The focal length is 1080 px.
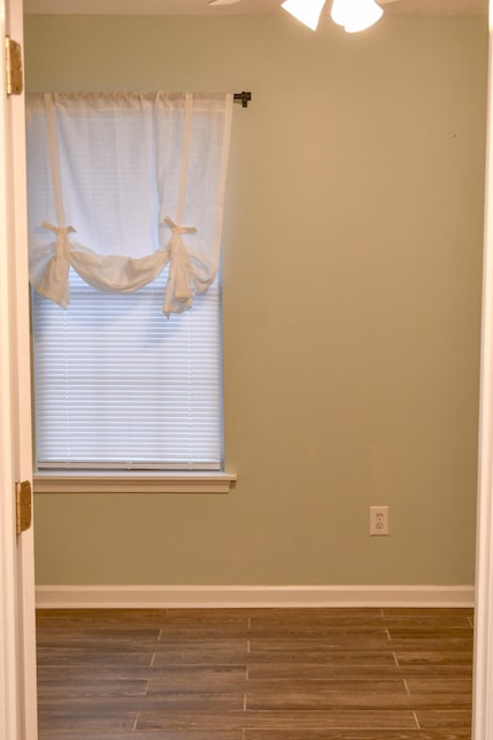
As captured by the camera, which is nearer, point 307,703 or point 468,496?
point 307,703

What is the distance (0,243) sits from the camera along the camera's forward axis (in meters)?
2.00

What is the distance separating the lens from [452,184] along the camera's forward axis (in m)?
4.72

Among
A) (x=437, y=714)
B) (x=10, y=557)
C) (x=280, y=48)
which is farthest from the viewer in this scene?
(x=280, y=48)

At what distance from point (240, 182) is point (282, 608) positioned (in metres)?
1.91

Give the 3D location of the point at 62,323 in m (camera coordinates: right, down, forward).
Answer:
(-0.82, -0.21, 4.85)

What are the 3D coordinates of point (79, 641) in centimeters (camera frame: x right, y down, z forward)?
(-69, 113, 452)

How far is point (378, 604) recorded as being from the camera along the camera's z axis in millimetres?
4881

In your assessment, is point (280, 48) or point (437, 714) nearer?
point (437, 714)

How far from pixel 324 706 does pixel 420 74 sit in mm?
2644

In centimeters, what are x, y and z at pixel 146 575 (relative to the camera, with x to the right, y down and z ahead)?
(-45, 92, 489)

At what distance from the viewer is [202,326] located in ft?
15.8

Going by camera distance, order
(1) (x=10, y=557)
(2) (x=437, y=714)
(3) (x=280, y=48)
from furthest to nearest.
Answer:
(3) (x=280, y=48)
(2) (x=437, y=714)
(1) (x=10, y=557)

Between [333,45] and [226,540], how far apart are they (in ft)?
7.26

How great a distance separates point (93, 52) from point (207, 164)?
27.4 inches

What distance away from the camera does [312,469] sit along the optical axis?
4.83m

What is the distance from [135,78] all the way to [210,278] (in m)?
0.92

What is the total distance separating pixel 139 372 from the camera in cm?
484

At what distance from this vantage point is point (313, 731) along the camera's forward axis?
3.67 m

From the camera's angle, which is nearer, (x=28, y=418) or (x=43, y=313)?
(x=28, y=418)

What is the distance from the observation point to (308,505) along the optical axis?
4.84 meters

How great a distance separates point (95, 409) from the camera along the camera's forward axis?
16.0ft

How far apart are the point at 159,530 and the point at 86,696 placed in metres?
1.02
